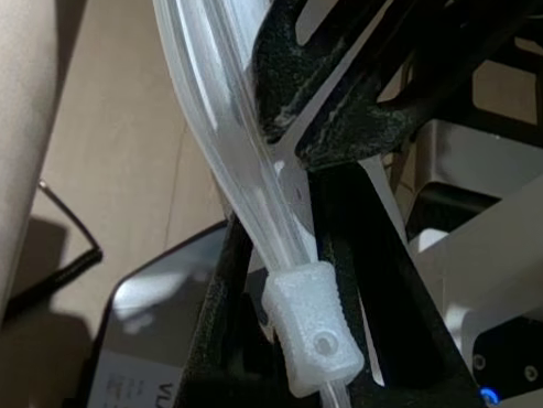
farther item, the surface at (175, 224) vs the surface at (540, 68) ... The surface at (175, 224)
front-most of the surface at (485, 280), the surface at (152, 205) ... The surface at (485, 280)
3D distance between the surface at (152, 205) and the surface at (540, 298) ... 30.5 inches
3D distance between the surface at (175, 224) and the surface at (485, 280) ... 29.4 inches
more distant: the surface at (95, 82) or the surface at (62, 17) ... The surface at (95, 82)
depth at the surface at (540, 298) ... 15.0 inches
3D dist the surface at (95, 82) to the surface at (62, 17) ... 35.9 inches
